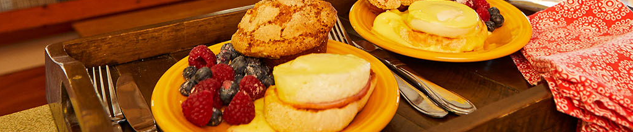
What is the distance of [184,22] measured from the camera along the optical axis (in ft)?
3.15

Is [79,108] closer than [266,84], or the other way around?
[79,108]

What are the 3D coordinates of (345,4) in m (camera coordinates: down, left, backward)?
(-0.12, -0.06, -1.19)

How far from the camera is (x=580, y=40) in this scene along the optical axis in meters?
0.95

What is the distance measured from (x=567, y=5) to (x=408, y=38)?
0.32m

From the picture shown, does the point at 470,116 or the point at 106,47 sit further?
the point at 106,47

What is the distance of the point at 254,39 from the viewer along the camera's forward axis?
2.58 ft

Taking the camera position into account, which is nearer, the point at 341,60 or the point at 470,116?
the point at 470,116

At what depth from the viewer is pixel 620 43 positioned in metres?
0.81

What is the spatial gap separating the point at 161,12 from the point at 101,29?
0.79 feet

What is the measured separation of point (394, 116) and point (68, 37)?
58.9 inches

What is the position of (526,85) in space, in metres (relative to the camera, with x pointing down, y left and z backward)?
(0.03, -0.30, -0.84)

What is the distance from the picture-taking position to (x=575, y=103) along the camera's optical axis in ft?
2.16

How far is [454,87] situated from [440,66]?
7 cm

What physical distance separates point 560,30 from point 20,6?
1524 mm

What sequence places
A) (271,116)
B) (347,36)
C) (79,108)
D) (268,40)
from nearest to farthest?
1. (79,108)
2. (271,116)
3. (268,40)
4. (347,36)

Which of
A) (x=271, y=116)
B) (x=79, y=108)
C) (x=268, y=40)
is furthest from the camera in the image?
(x=268, y=40)

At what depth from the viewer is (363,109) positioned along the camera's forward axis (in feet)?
2.30

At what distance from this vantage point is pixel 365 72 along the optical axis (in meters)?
0.68

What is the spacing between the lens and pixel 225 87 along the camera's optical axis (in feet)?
2.29

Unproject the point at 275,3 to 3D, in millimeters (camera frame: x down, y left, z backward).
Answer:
(-89, 59, -853)

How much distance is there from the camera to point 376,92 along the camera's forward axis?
0.73 metres

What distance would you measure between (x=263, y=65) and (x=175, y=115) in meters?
0.15
